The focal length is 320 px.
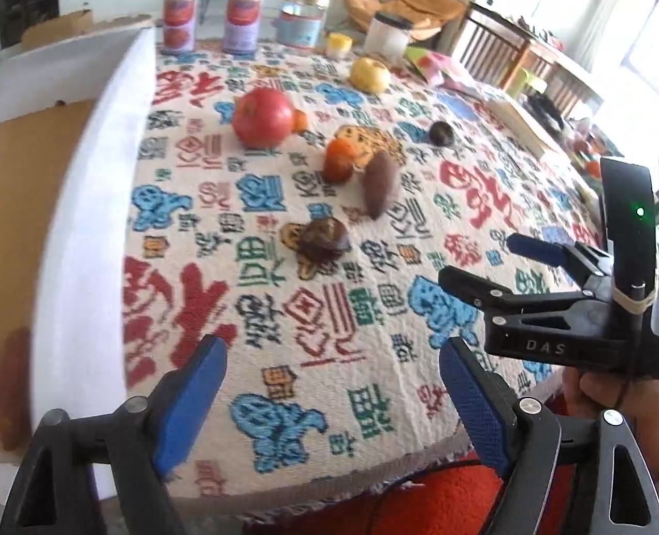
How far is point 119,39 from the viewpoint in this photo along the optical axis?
0.260 metres

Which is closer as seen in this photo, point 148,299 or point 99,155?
point 99,155

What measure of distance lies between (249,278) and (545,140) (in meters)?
0.646

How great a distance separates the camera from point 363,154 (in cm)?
36.1

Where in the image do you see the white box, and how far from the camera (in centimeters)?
[91, 200], 15.2 centimeters

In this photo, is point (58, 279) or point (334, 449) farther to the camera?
point (334, 449)

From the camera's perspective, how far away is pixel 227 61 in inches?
17.04

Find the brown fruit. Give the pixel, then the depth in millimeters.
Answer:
(323, 240), 251 millimeters

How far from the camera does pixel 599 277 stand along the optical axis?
137 millimetres

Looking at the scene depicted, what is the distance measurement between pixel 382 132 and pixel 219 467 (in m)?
0.414

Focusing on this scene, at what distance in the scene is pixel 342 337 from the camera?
0.233m

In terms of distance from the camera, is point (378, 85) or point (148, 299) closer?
point (148, 299)

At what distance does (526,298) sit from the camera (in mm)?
127

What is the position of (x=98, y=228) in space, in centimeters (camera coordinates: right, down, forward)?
(-14.7, -2.3, 16.4)

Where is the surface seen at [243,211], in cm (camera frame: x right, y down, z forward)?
(-7.7, -4.9, 27.4)

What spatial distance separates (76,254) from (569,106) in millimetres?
3624

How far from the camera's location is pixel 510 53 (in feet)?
4.904

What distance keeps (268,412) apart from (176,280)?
0.118 m

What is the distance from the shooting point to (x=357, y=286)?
26.0 cm
